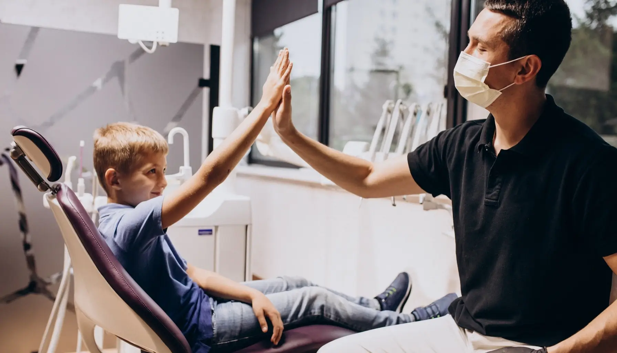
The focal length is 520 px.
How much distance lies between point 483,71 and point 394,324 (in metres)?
0.77

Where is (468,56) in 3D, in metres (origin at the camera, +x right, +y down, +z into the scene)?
(0.37, -0.28, 1.20)

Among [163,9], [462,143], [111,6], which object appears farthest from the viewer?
[111,6]

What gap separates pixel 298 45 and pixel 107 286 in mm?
2856

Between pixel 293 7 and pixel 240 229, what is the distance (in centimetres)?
201

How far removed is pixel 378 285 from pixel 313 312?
1114 mm

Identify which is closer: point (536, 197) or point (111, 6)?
point (536, 197)

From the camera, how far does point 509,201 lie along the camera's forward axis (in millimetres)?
1095

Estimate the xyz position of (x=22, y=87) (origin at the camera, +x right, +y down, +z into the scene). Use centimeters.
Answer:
(-120, -37, 218)

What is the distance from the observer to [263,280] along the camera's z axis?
1.61 m

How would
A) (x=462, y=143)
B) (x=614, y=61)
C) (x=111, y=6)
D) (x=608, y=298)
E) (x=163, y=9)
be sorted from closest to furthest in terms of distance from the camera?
(x=608, y=298) < (x=462, y=143) < (x=614, y=61) < (x=163, y=9) < (x=111, y=6)

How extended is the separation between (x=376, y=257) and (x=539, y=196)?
1.49 m

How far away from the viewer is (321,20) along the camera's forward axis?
3.32m

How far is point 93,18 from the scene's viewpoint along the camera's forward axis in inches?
143

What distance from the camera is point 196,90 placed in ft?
7.84

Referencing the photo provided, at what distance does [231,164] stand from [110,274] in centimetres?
35

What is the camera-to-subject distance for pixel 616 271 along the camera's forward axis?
0.96 m

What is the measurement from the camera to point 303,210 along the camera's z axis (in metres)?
3.18

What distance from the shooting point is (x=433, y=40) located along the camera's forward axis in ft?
8.14

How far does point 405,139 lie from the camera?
1.94 m

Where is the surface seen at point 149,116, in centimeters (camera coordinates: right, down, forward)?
(-72, -27, 235)

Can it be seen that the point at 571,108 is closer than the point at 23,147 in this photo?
No

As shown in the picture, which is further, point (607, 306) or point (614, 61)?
point (614, 61)
